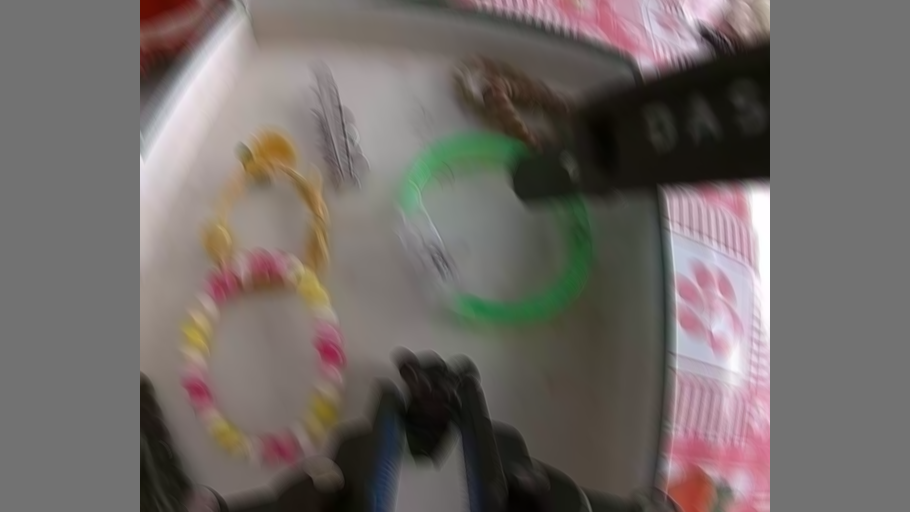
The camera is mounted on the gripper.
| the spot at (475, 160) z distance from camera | 170 millimetres |
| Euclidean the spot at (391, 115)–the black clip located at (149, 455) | 173 millimetres |
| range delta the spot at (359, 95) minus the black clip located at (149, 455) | 75 millimetres |
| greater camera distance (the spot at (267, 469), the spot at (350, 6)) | the spot at (350, 6) |
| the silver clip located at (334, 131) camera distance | 162 millimetres |
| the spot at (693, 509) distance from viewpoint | 137 millimetres |
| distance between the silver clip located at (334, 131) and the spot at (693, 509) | 233 millimetres |
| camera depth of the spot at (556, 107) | 184 millimetres |
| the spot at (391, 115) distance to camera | 176 millimetres |
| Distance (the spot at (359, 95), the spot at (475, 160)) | 65 millimetres |
